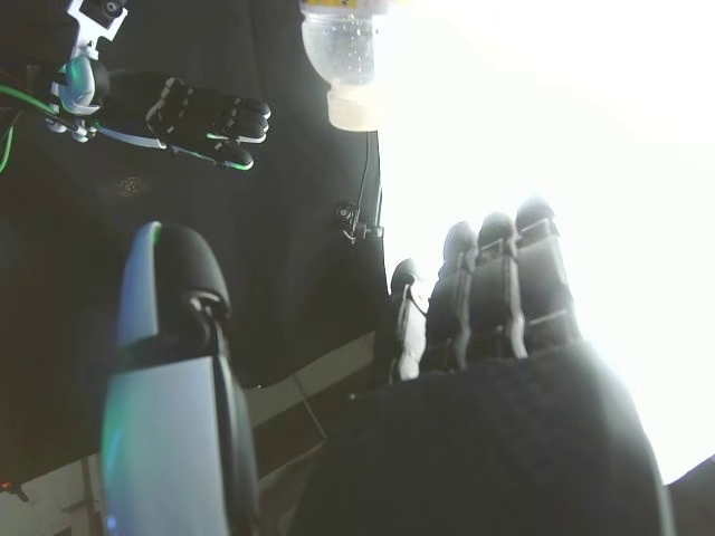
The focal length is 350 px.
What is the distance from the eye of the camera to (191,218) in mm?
615

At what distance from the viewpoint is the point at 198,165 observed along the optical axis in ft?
1.854

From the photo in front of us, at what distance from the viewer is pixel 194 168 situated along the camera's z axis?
56.4 cm

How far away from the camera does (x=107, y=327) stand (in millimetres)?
678

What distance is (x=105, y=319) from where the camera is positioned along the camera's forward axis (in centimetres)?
66.5
